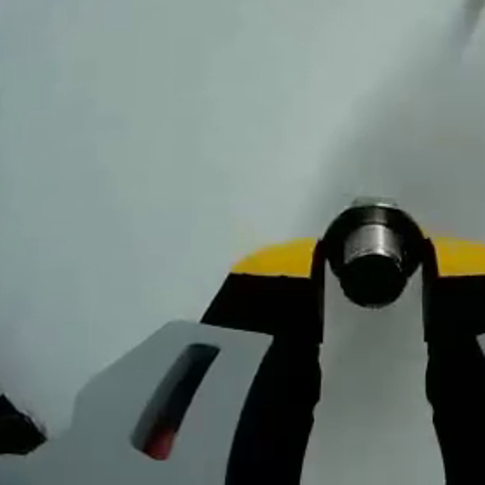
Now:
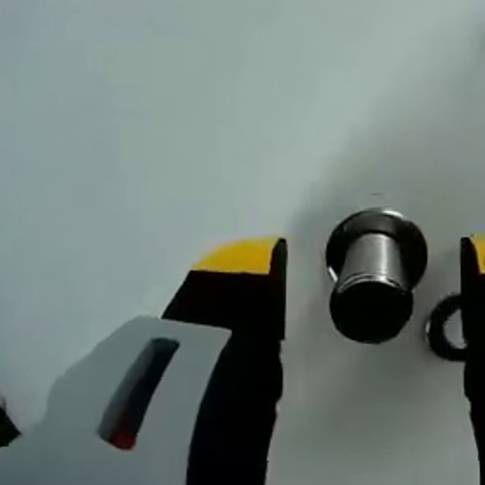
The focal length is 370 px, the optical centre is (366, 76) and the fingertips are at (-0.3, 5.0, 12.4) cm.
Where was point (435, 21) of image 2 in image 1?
[407, 18]
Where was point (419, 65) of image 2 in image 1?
[395, 60]
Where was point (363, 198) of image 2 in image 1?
[355, 190]
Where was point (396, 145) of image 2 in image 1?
[380, 137]
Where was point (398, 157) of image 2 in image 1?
[382, 148]
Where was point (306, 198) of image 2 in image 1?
[301, 194]
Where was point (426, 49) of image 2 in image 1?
[400, 45]
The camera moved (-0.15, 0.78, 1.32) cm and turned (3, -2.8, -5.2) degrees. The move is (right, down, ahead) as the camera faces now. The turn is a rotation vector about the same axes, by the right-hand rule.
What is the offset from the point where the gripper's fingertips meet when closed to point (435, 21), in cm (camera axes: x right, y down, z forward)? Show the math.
Match in image 1: (407, 18)
Lens distortion: small
Corrected for the turn = (407, 18) rotated by (-3, 2.8, 5.2) degrees = (429, 42)
Shift in y = 42 - 21 = 21 px
Pixels from centre = 42 - 76 = -34 px
Depth = (focal length · move down - pixels from centre · move ahead) / shift = (370 · 0.78 - (-34) · 1.32) / 21 = (288.6 - (-44.88)) / 21 = 333.48 / 21 = 15.9 cm
Right of the camera = (x - centre x) · depth / focal length = (435 - 366) · 15.9 / 370 = 3.0 cm
Down from the camera = (y - centre y) · depth / focal length = (21 - 76) · 15.9 / 370 = -2.4 cm
Offset = (right, down, depth) - fingertips = (3.0, -2.4, 15.9) - (-0.3, 5.0, 12.4) = (3.3, -7.4, 3.5) cm
Would the fingertips close on that exact spot? no
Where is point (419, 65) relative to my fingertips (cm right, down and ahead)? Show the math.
Match in image 1: (395, 60)
Lens distortion: small
Corrected for the turn = (395, 60) rotated by (-3, 2.8, 5.2) degrees = (414, 83)
Shift in y = 83 - 65 = 18 px
Pixels from centre = 83 - 76 = 7 px
Depth = (focal length · move down - pixels from centre · move ahead) / shift = (370 · 0.78 - 7 · 1.32) / 18 = (288.6 - 9.24) / 18 = 279.36 / 18 = 15.5 cm
Right of the camera = (x - centre x) · depth / focal length = (419 - 366) · 15.5 / 370 = 2.2 cm
Down from the camera = (y - centre y) · depth / focal length = (65 - 76) · 15.5 / 370 = -0.5 cm
Offset = (right, down, depth) - fingertips = (2.2, -0.5, 15.5) - (-0.3, 5.0, 12.4) = (2.5, -5.5, 3.1) cm
Would the fingertips close on that exact spot? no
